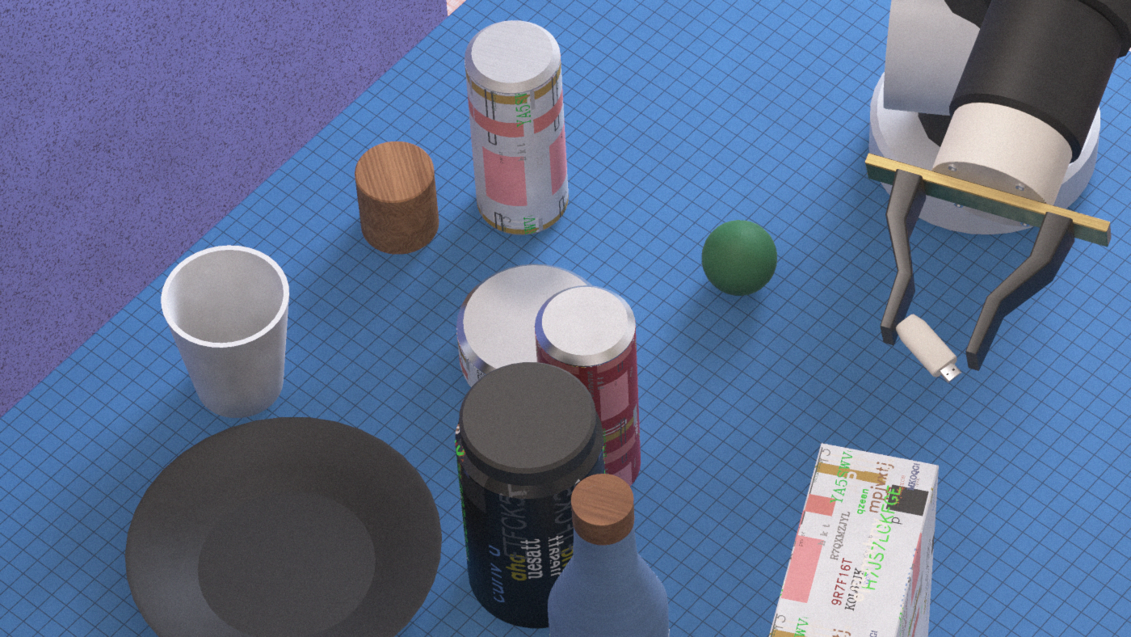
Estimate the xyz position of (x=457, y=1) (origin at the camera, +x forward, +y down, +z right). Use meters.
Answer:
(3.626, -0.281, -0.095)

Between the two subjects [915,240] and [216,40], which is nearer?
[915,240]

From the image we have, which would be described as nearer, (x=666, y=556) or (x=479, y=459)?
(x=479, y=459)

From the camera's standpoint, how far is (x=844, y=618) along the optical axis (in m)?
1.93

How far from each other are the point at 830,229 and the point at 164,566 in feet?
1.43

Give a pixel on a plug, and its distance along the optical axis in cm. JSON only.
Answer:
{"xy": [928, 348], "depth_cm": 193.7}

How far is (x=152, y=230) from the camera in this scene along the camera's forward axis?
110.33 inches

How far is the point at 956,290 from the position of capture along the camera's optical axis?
2.32 meters

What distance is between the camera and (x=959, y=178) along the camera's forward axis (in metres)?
1.97

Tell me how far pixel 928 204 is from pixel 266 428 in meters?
0.40

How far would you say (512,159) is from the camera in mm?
2294

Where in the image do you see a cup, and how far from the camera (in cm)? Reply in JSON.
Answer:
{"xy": [230, 326], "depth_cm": 229.5}

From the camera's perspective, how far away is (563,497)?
209.4 centimetres

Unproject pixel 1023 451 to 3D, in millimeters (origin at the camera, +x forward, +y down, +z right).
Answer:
(2250, 73, 252)

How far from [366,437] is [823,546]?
14.64 inches

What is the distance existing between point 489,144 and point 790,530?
0.28 m

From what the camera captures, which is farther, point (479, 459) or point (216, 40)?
point (216, 40)

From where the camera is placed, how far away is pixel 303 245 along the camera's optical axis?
2355 millimetres

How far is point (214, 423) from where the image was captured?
7.485 ft
